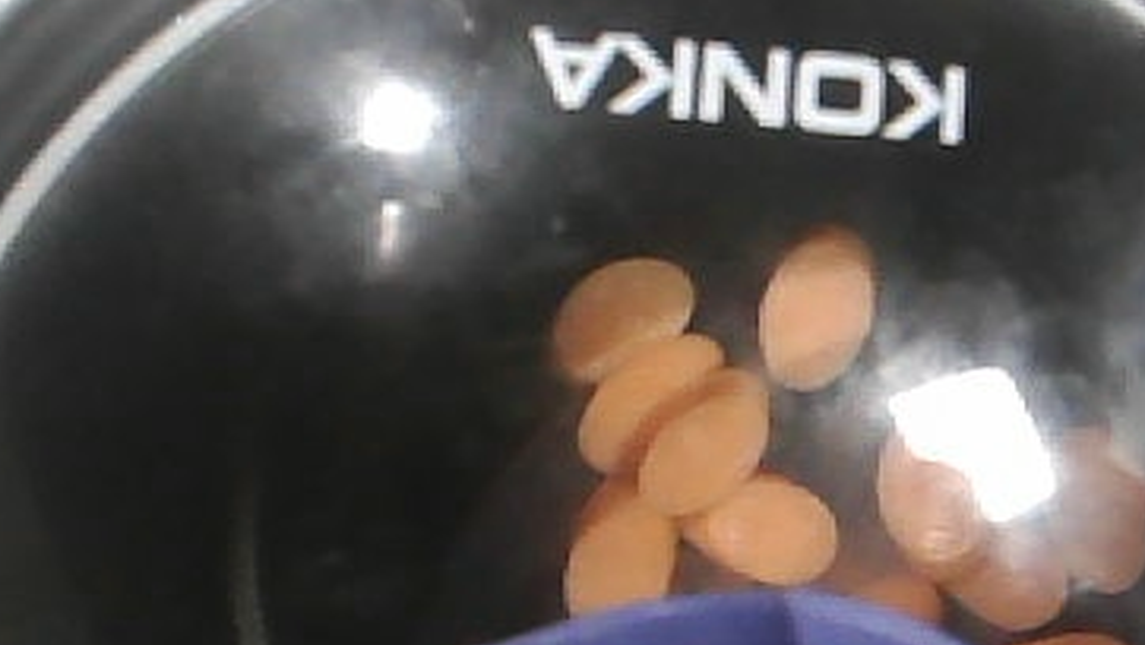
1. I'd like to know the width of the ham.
around 0.6 inches
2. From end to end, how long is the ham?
around 1.0 inches
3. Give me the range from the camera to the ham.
around 9.6 inches
